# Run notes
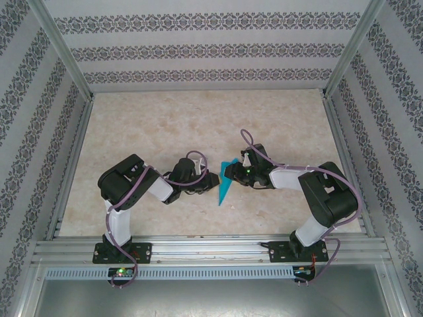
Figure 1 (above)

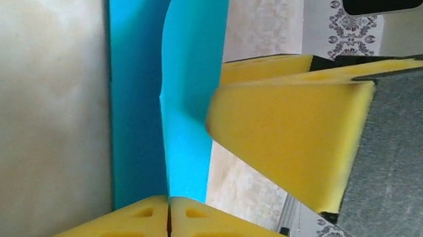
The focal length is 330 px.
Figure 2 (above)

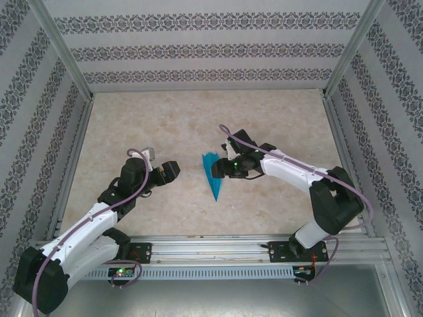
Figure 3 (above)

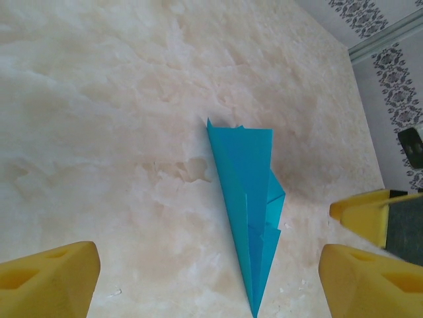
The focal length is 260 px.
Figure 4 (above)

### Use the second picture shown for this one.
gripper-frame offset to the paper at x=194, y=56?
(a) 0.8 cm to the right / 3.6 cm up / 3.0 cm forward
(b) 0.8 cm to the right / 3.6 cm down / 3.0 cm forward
a

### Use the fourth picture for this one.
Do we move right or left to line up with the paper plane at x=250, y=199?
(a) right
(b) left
a

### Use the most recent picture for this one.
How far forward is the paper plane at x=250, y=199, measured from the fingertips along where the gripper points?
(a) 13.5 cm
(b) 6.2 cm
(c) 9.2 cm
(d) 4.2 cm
a

